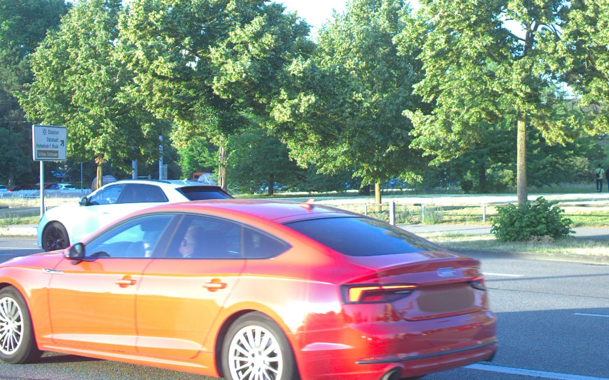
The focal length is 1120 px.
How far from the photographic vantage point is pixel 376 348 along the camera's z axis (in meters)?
6.77

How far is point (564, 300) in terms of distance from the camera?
15.2 metres

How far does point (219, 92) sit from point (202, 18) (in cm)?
237

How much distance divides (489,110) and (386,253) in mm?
21422

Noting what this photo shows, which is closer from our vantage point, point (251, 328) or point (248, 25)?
point (251, 328)

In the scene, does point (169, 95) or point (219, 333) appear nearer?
point (219, 333)

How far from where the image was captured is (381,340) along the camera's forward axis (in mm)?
6812

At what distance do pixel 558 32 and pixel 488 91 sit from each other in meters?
2.39

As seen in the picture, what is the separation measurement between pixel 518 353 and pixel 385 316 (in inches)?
36.6

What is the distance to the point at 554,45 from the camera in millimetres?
25293

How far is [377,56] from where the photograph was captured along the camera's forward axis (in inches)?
1516

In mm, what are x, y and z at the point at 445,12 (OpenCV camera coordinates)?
(3311, -4159, 26323)

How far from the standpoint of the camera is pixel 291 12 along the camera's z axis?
33.9 m

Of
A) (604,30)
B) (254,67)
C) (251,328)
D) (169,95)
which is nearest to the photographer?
(251,328)

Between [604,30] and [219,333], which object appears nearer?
[219,333]

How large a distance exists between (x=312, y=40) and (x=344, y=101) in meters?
2.03

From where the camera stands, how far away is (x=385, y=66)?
38954 millimetres

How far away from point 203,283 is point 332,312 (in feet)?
3.93

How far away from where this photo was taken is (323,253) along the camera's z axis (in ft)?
23.9

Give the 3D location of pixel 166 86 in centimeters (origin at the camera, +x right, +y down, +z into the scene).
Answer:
(-414, -307, 3346)

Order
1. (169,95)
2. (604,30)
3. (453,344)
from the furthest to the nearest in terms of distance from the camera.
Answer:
1. (169,95)
2. (604,30)
3. (453,344)

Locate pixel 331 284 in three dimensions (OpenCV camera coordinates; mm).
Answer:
(173, 592, 7062)

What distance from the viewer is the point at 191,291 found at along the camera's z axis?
783 centimetres
